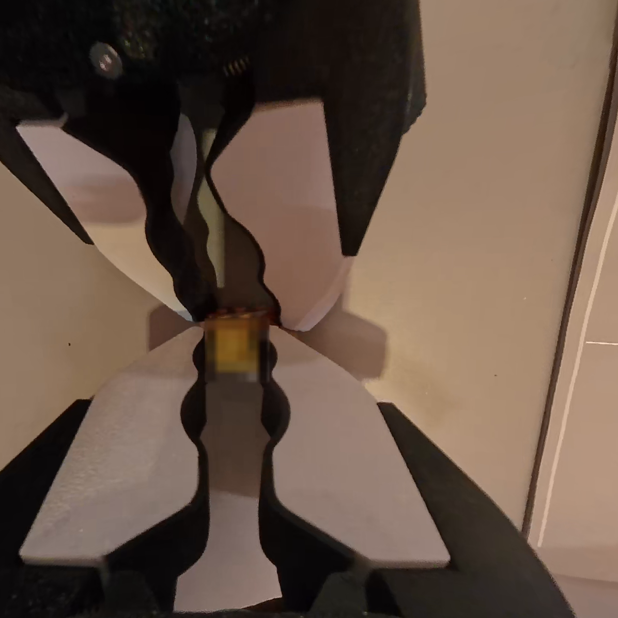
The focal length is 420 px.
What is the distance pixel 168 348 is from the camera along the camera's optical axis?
107 millimetres

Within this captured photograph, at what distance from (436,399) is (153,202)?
0.129m

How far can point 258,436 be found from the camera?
17.4 cm

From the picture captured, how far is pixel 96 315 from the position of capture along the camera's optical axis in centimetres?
16.9

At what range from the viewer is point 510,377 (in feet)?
0.568

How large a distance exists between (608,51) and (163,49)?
6.16 inches

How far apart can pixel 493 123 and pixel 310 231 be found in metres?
0.099

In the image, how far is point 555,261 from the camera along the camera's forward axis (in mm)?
171

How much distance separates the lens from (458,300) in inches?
6.73

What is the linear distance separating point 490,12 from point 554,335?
4.41 inches

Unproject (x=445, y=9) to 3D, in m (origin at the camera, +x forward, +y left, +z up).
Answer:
(0.165, -0.042, 0.098)

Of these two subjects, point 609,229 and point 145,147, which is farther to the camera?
point 609,229

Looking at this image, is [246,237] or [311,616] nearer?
[311,616]

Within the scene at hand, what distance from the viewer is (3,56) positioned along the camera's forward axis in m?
0.073

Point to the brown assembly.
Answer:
(236, 344)

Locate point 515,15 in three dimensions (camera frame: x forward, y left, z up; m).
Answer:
(0.165, -0.064, 0.093)

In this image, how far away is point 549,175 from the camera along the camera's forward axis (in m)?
0.169
